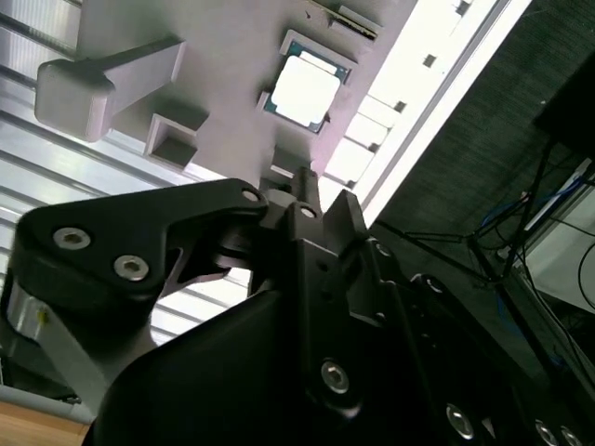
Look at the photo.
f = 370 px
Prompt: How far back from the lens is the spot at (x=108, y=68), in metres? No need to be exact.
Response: 0.18 m

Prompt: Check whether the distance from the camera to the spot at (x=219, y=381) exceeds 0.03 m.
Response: Yes

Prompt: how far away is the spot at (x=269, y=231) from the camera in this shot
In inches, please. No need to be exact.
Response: 4 in

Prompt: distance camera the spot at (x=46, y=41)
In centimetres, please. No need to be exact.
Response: 28 cm

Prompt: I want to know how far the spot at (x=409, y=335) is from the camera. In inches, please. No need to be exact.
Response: 3 in

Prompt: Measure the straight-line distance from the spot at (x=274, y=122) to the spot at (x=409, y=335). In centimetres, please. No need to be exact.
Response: 25 cm

